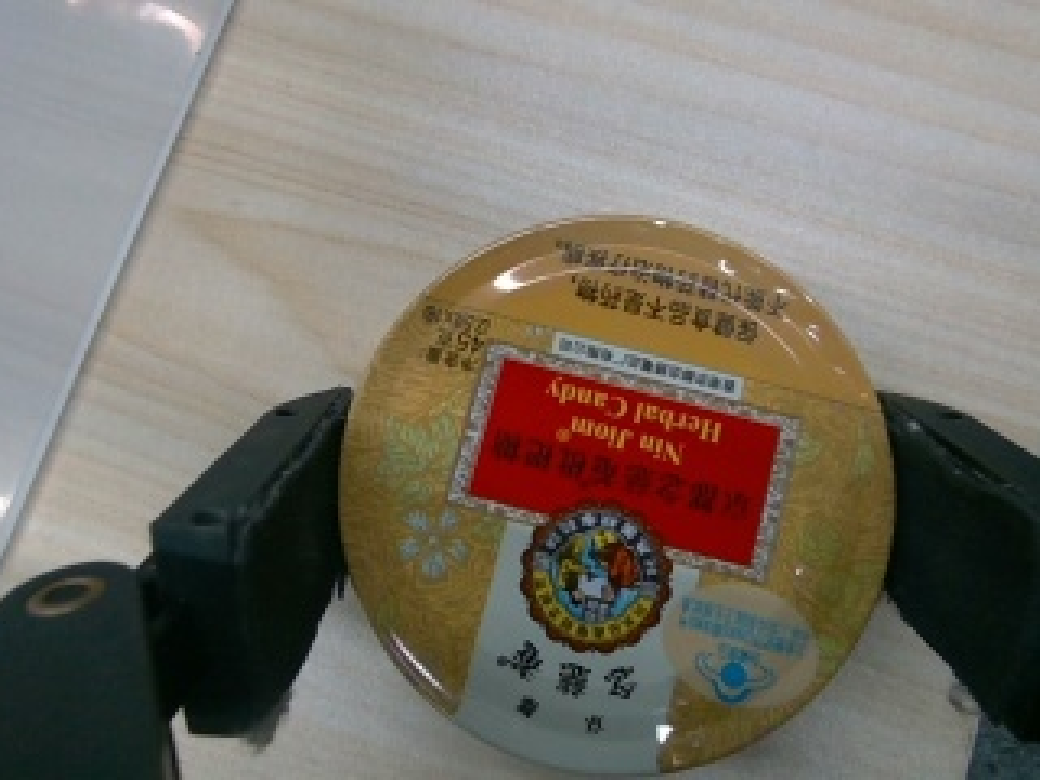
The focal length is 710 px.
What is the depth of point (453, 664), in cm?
7.6
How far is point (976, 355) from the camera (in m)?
0.114
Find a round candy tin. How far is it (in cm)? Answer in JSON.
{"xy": [615, 469], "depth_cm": 7.7}
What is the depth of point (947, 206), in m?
0.117
